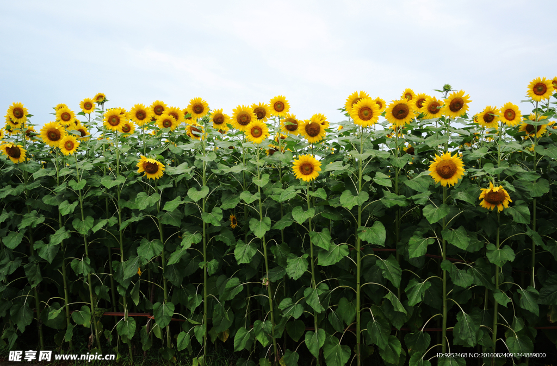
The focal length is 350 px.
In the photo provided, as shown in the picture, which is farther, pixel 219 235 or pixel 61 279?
pixel 61 279

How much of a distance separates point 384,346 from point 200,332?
170 centimetres

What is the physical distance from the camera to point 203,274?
3.79m

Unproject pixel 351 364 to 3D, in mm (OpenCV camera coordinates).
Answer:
(696, 1732, 3375)

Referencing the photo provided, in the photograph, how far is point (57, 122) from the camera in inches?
160

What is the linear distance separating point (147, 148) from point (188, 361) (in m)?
2.34

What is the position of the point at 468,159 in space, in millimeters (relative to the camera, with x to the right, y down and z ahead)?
(1700, -207, 3180)

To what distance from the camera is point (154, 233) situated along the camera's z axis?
12.3 feet

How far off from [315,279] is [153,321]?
6.29ft

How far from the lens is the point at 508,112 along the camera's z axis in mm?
3275

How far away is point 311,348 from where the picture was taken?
3.02 meters

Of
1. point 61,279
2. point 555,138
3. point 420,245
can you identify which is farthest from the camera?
point 61,279

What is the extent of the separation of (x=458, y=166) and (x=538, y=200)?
1.27 metres

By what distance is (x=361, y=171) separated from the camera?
10.1ft

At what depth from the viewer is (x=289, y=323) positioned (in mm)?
3299

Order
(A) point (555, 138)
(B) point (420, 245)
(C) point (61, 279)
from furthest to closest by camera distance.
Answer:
(C) point (61, 279), (A) point (555, 138), (B) point (420, 245)

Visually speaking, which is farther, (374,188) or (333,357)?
(374,188)

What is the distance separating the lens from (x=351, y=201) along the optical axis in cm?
277

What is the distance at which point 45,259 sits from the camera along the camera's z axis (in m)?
3.70

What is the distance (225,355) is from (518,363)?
2.89m

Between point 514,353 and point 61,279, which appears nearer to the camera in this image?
point 514,353

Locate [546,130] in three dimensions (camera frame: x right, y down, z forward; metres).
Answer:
(2.60, -0.51, 3.44)

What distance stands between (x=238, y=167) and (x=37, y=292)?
9.80ft
